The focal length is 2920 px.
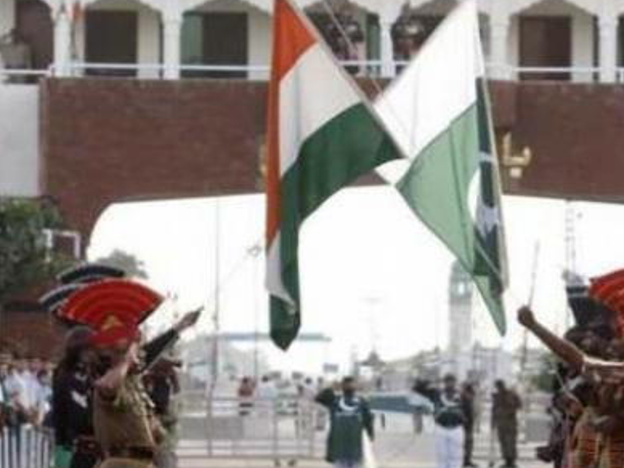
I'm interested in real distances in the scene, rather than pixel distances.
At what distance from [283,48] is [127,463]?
4.48 metres

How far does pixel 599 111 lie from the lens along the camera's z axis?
55998 mm

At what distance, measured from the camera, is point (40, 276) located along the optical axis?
5047 cm

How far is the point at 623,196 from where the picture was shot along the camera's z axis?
185ft

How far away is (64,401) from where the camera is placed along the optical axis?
58.5ft

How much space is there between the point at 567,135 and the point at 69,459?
126 ft

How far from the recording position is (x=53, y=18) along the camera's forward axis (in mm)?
58277

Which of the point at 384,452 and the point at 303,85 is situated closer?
the point at 303,85

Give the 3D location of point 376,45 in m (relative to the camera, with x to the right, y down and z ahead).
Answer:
(1.30, -3.81, 58.96)

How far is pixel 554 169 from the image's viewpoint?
56.2 m

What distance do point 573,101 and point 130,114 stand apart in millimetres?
8506

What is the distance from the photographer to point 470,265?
1817cm

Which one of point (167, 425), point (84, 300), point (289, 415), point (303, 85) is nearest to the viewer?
point (84, 300)

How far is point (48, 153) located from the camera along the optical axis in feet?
182

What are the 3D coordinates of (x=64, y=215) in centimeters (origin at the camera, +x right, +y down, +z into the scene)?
(-464, -35, 5498)

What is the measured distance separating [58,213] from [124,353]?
38.1 metres

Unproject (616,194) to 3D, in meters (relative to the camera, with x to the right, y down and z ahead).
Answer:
(5.90, -0.76, 56.35)

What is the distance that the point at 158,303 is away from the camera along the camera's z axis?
52.2ft

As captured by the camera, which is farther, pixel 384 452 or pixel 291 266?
pixel 384 452

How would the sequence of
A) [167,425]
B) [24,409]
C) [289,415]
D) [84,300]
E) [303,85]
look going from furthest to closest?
[289,415], [24,409], [167,425], [303,85], [84,300]

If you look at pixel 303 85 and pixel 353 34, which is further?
pixel 353 34

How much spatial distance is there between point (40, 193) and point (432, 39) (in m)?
36.0

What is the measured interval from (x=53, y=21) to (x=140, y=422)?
1702 inches
